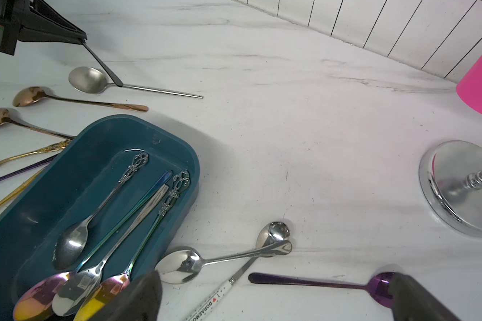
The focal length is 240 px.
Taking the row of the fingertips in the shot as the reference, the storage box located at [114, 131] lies above it.
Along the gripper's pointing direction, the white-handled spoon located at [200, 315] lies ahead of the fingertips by 11.1 centimetres.
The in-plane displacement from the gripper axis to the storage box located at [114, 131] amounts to 23.0 centimetres to the left and 4.3 centimetres down.
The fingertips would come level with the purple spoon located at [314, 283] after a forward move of 14.5 centimetres.
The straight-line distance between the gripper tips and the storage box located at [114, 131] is 34.5 centimetres.
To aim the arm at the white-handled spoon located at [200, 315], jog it 8.9 centimetres to the left and 20.2 centimetres down.
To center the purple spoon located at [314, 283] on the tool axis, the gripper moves 4.8 centimetres to the right and 19.6 centimetres down.
